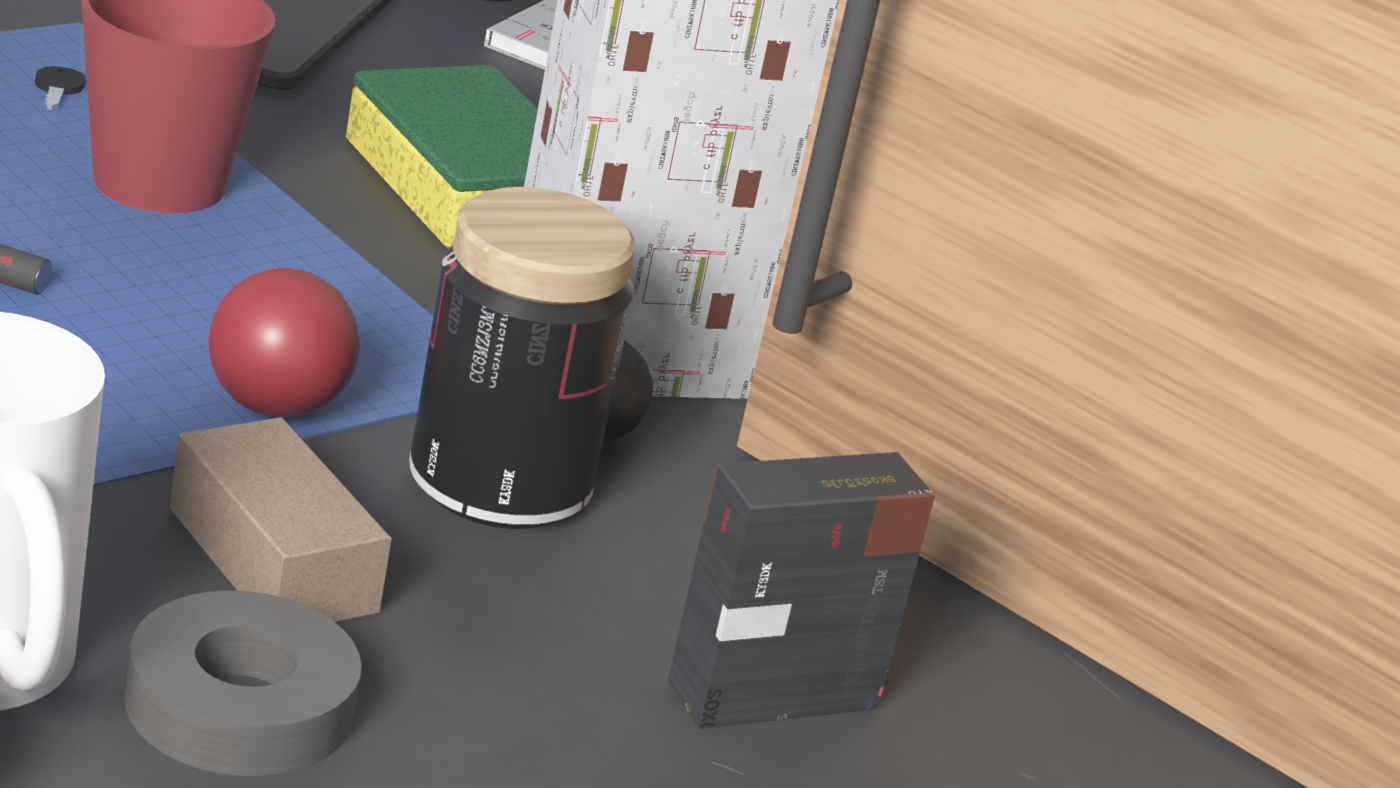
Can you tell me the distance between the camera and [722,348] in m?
1.12

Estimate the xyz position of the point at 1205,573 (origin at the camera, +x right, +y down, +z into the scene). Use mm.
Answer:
(171, 61, 975)

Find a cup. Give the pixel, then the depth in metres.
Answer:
[170, 95], 1.142 metres

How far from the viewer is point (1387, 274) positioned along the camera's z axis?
0.90 metres

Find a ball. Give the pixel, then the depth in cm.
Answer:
(284,343), 102.1 cm

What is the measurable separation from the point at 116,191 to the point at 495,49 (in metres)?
0.27

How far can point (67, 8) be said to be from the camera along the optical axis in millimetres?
1337

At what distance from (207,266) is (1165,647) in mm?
410

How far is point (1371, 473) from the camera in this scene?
0.92 metres

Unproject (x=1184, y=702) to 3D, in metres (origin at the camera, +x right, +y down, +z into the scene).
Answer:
(0.167, 0.106, 0.996)

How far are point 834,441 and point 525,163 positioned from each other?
0.22 metres

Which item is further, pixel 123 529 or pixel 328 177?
pixel 328 177

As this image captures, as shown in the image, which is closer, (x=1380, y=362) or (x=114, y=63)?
(x=1380, y=362)

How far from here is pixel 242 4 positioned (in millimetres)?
1189

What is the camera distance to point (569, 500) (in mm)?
1021

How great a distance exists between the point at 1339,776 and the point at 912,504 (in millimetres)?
176

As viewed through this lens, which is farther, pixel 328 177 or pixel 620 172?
pixel 328 177

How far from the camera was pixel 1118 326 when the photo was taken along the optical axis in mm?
971

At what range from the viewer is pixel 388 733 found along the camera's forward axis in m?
0.91
